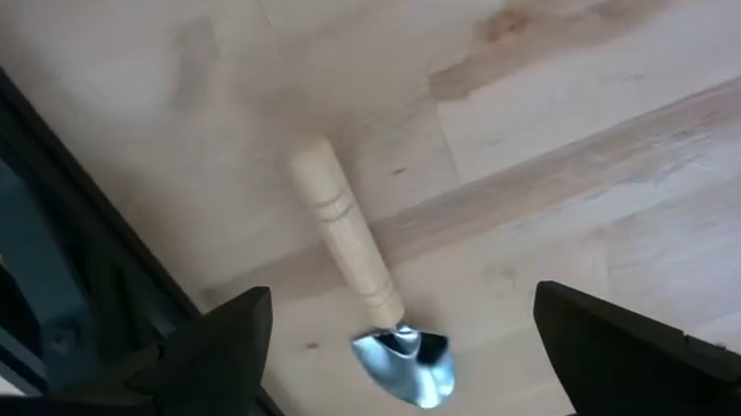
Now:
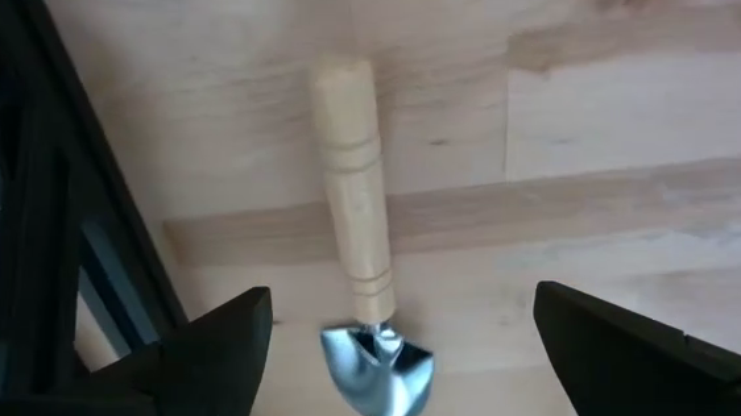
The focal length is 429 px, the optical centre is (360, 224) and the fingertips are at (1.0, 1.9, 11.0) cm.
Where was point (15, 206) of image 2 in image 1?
[97, 316]
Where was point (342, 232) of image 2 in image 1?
[342, 263]
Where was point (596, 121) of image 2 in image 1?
[519, 120]
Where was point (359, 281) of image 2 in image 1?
[367, 296]
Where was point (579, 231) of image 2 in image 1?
[537, 205]
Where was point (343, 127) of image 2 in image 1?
[319, 190]
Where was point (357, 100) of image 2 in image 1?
[324, 169]
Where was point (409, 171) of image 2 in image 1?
[384, 199]
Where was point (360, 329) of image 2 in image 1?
[381, 333]
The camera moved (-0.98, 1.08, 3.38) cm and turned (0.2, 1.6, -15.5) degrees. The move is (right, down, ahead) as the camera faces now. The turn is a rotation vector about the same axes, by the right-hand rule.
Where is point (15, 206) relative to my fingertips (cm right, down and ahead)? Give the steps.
Match in image 1: (97, 316)
Lens distortion: small
With the camera's turn undone = (97, 316) rotated by (-0.2, -1.6, 15.5) degrees = (65, 243)
Parallax in x = 65 - 15 = 50 px
Pixels from centre = 65 - 360 = -295 px
Depth = (focal length * move right - pixels from centre * move ahead) / parallax = (429 * (-0.98) - (-295) * 3.38) / 50 = (-420.42 - (-997.1)) / 50 = 576.68 / 50 = 11.5 cm
Right of the camera ~ -9.4 cm
Down from the camera ~ -0.5 cm
From the fingertips = (right, down, depth) - fingertips = (-9.4, -0.5, 11.5) - (1.0, 1.9, 11.0) = (-10.4, -2.4, 0.5) cm
Between the fingers? no
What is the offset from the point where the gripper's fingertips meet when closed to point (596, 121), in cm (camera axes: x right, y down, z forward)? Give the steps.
Match in image 1: (519, 120)
Lens distortion: small
With the camera's turn undone = (519, 120) rotated by (-0.2, -1.6, 15.5) degrees = (527, 167)
Parallax in x = 527 - 596 = -69 px
Pixels from centre = 527 - 360 = 167 px
Depth = (focal length * move right - pixels from centre * move ahead) / parallax = (429 * (-0.98) - 167 * 3.38) / (-69) = (-420.42 - 564.46) / (-69) = -984.88 / (-69) = 14.3 cm
Right of the camera = (x - centre x) * depth / focal length = (596 - 360) * 14.3 / 429 = 7.9 cm
Down from the camera = (y - centre y) * depth / focal length = (121 - 224) * 14.3 / 429 = -3.4 cm
From the fingertips = (right, down, depth) - fingertips = (7.9, -3.4, 14.3) - (1.0, 1.9, 11.0) = (6.9, -5.3, 3.3) cm
Between the fingers? no
